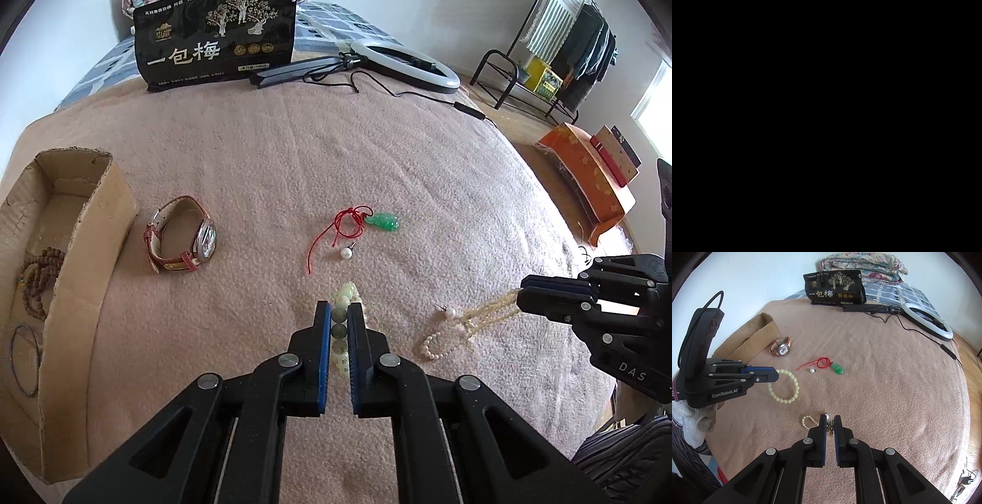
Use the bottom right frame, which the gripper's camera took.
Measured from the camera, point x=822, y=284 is 327 millimetres away.
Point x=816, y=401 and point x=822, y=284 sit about 427 millimetres from each other.
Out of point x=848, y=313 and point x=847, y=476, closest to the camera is point x=847, y=476.
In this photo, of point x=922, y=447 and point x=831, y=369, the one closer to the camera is point x=922, y=447.
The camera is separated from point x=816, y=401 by 203 millimetres.
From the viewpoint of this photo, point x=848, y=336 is 277 millimetres away.
